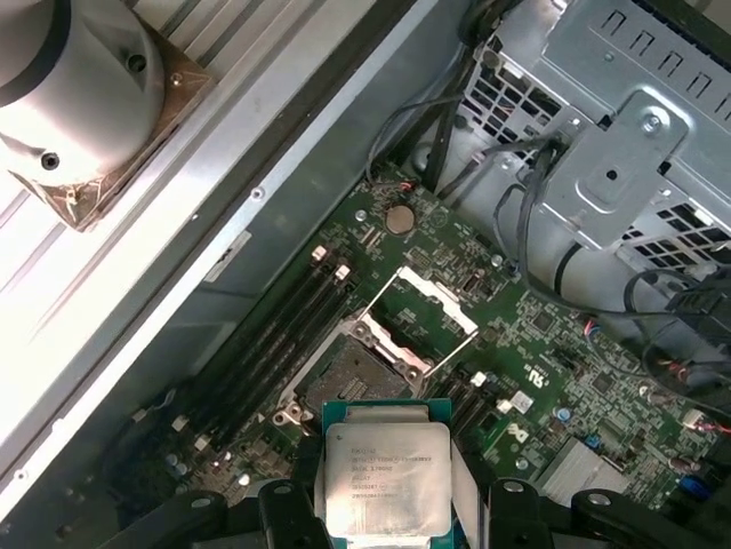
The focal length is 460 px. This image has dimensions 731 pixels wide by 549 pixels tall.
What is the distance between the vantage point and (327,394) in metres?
0.312

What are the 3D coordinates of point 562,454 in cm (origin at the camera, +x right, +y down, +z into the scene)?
(13.5, 11.8, 30.5)

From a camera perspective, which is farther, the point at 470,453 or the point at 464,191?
the point at 464,191

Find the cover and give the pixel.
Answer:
(438, 299)

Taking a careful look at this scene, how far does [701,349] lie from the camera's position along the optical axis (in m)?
0.296

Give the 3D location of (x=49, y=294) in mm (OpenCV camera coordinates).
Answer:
(-244, 12, 349)

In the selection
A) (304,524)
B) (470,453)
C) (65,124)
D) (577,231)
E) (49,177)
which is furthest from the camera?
(49,177)

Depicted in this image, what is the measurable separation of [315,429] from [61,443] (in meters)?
0.168

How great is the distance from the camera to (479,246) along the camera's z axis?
32.1cm

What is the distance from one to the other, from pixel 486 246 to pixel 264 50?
0.757 feet

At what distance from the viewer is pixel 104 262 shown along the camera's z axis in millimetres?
350

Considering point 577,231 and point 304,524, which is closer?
point 304,524

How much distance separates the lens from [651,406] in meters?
0.310

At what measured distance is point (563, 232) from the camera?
332 mm

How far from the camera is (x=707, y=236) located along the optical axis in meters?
0.256

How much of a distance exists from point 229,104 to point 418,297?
211 millimetres

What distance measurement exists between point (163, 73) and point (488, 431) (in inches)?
13.70

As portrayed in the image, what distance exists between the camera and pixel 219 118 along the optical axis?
13.91 inches
